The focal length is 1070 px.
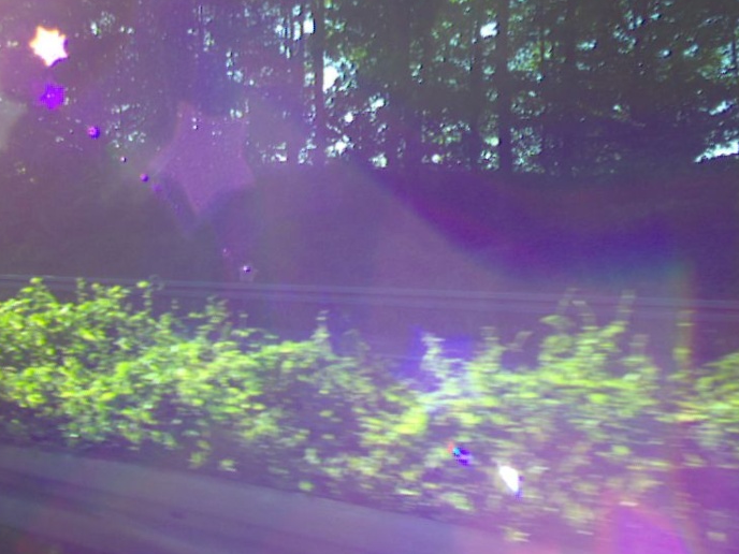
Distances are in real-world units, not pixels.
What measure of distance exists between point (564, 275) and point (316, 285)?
5.34 metres

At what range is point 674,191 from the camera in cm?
2253

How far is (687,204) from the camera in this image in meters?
19.8

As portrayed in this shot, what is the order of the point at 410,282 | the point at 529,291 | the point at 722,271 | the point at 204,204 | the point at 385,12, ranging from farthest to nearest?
the point at 204,204 > the point at 385,12 > the point at 410,282 > the point at 529,291 > the point at 722,271

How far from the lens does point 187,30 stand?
27.8 meters

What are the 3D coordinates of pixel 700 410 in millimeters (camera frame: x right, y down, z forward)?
(3160, 1251, 11278)

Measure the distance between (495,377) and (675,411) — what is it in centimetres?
275

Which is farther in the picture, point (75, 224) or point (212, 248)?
point (75, 224)

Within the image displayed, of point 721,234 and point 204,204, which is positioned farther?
point 204,204

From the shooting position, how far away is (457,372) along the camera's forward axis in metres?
13.9

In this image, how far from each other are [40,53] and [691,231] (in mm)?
17674

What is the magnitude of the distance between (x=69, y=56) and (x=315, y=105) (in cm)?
820

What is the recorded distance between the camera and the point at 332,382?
517 inches

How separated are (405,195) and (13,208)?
1180 cm

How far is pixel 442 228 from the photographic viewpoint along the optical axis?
23429 millimetres

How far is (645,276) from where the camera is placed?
67.5 ft

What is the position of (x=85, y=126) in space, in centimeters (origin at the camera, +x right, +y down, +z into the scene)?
(-807, -417, 2952)

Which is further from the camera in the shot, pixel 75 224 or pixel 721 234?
pixel 75 224

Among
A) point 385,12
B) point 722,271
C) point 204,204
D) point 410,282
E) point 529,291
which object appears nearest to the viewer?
point 722,271

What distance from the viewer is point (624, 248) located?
834 inches

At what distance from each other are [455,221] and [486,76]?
12.8 feet

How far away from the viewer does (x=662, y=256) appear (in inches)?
812

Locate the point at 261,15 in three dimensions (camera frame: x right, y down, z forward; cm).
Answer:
(-332, -779, 3238)
